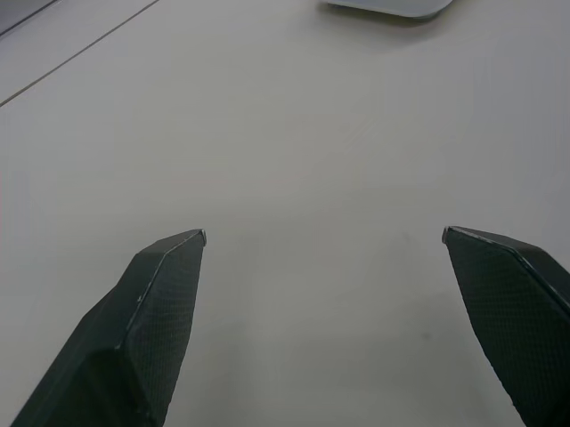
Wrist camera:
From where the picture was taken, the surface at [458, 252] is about 9.3cm away.
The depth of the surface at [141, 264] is 7.0cm.
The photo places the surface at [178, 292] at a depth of 7.8cm.
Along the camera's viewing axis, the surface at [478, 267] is 8.3cm out.
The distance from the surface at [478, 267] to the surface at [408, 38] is 13.6cm.
